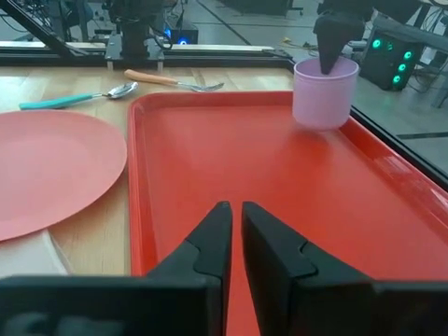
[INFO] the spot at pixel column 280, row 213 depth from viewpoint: 33 cm
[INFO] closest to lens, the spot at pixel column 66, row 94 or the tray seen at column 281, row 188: The tray seen at column 281, row 188
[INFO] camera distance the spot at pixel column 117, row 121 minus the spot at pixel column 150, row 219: 16 cm
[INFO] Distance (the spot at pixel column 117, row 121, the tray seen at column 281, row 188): 27 cm
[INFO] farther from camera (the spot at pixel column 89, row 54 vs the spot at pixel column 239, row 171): The spot at pixel column 89, row 54
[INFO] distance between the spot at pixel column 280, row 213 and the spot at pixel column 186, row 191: 11 cm
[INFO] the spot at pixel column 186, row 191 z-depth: 34 cm
